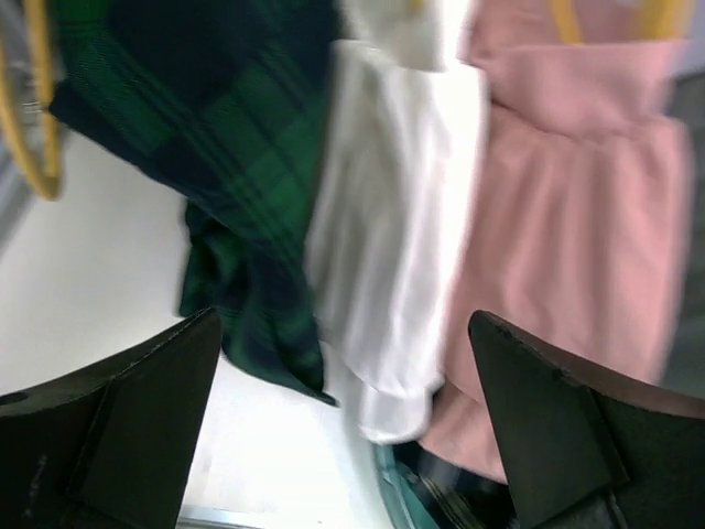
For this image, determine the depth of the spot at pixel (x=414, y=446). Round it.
44 cm
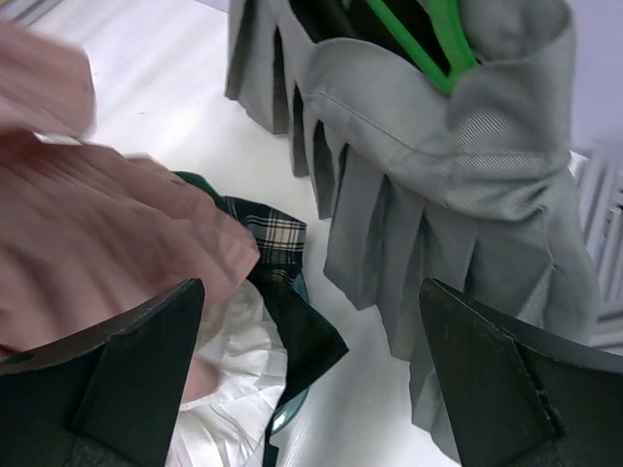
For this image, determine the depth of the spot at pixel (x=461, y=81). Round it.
17 cm
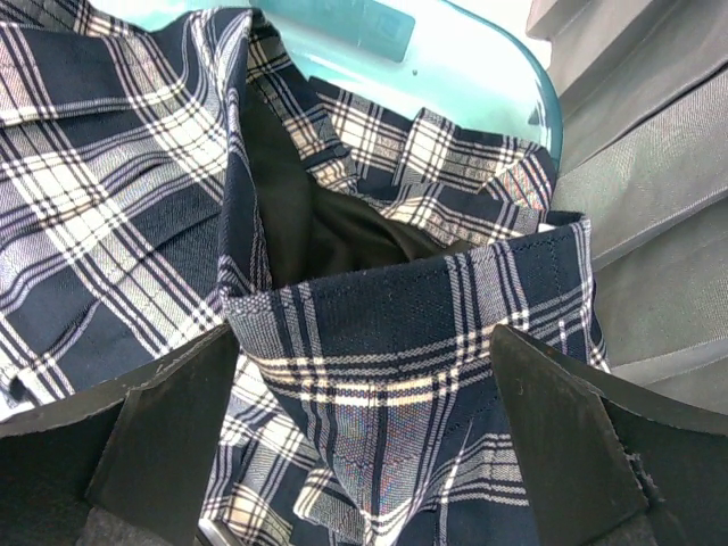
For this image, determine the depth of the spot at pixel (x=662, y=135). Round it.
22 cm
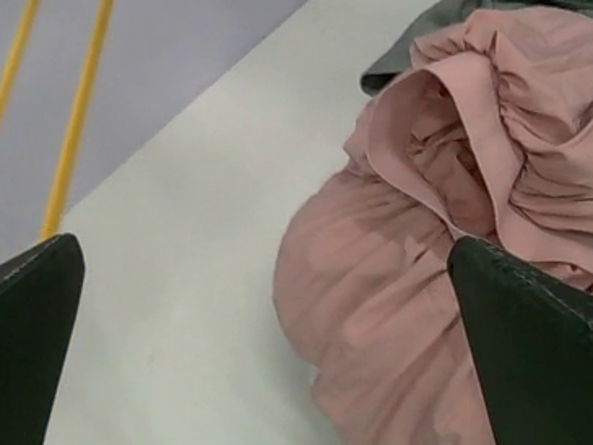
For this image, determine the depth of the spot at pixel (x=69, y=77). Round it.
73 cm
